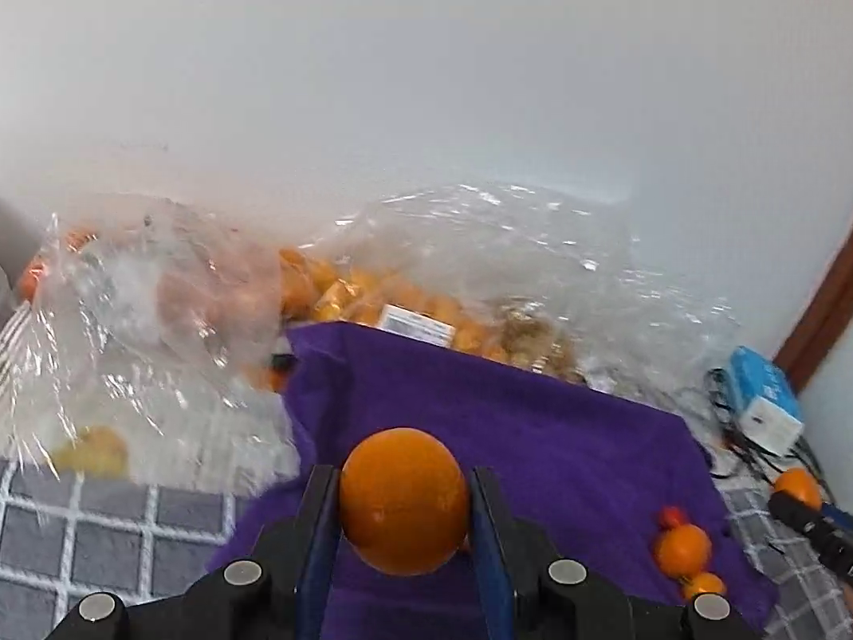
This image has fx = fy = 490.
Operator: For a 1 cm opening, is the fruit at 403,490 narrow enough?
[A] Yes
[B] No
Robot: B
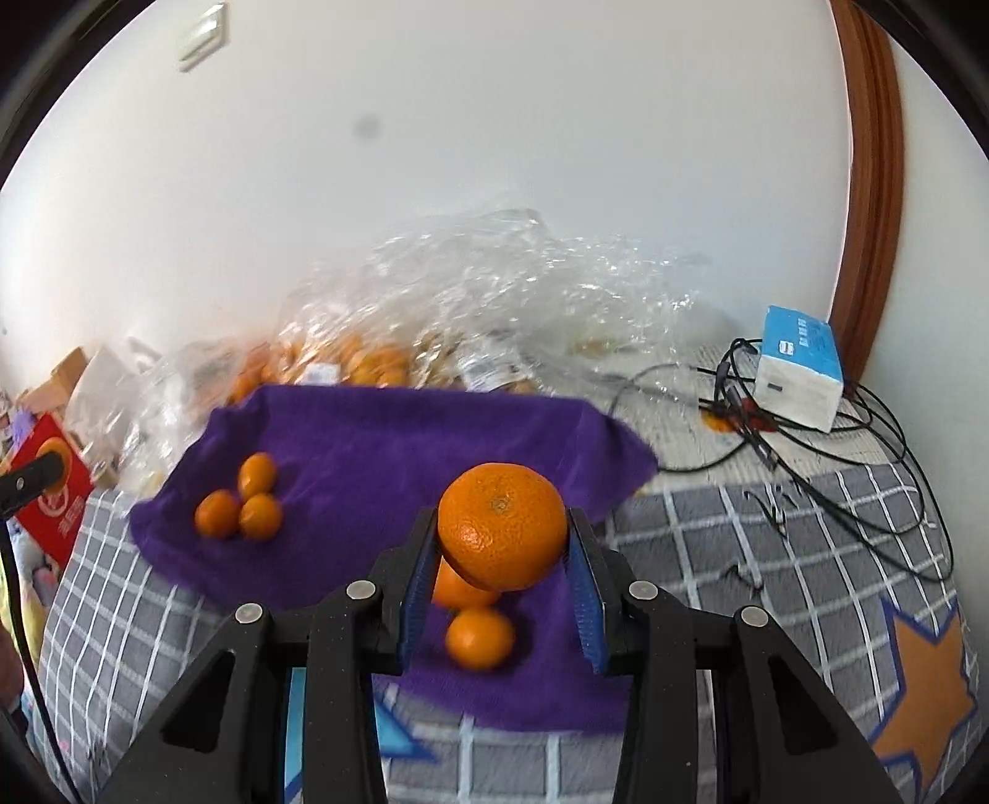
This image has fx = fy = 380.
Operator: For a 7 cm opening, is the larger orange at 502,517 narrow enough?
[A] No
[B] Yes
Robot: B
